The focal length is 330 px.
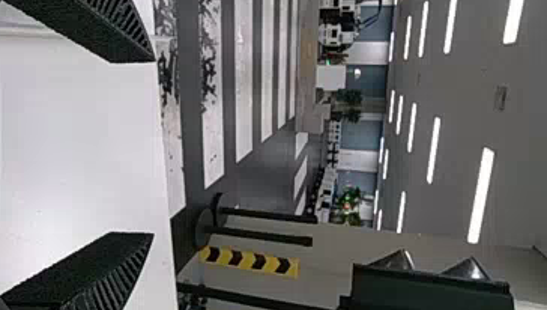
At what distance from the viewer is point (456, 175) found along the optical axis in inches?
191.16

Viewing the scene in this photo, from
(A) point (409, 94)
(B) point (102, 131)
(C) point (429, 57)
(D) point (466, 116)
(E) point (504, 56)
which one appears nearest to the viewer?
(B) point (102, 131)

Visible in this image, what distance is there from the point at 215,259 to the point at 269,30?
2.931m

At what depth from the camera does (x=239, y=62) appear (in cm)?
316.7

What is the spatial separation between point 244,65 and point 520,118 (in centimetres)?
273.4

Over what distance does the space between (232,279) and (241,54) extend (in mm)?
2076

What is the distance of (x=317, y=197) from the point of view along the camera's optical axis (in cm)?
1013.1

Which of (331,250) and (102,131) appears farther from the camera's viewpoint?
(331,250)

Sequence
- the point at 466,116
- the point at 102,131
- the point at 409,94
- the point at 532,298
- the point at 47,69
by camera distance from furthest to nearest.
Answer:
1. the point at 409,94
2. the point at 466,116
3. the point at 532,298
4. the point at 102,131
5. the point at 47,69

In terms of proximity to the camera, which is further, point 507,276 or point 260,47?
point 260,47

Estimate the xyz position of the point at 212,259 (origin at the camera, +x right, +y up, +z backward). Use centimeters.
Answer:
(-48.5, -83.2, -260.6)

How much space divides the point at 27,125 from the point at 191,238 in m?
2.235

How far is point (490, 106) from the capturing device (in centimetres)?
380.5

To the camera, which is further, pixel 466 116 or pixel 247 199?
pixel 466 116

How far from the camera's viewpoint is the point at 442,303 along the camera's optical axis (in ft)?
5.097

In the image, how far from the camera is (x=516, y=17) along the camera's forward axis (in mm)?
3296

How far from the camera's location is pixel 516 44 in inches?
129.40

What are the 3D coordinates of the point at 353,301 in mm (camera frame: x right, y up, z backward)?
(399, -729, -1632)

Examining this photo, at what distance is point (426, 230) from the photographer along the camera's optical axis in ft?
20.515

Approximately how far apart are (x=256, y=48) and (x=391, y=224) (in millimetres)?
8317

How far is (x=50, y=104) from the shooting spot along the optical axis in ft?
1.270

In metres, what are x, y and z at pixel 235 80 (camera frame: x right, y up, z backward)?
(-0.369, 0.717, -3.117)

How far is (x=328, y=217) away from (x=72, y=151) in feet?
32.262
